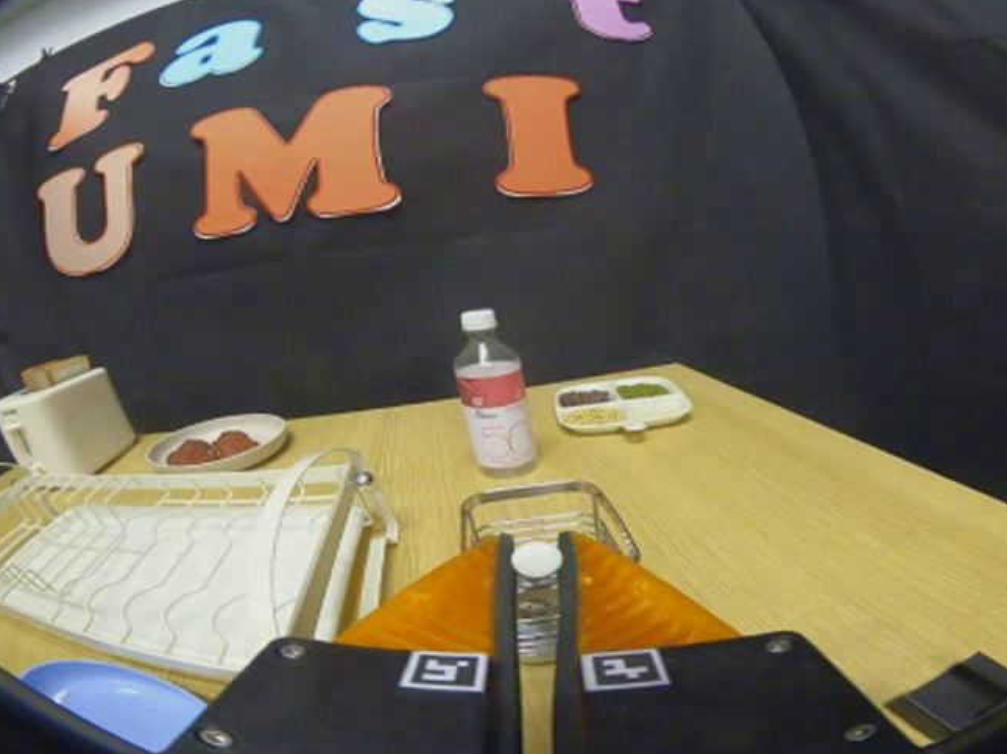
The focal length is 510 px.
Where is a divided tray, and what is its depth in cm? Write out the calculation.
Location: (616, 394)
Edges: (553, 411), (689, 400)
Apparent span = √((689 − 553)² + (411 − 400)²) = 136 px
True span ≈ 15.8 cm
Depth = focal length × true span / apparent span = 510 × 15.8 / 136 = 59.2 cm
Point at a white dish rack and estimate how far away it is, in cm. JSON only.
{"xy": [148, 555], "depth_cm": 32.1}
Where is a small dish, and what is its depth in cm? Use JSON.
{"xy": [219, 443], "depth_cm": 58.8}
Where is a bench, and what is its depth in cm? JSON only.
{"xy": [834, 516], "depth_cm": 28.6}
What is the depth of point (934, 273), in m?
0.580
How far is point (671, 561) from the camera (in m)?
0.283
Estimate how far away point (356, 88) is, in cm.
66.6
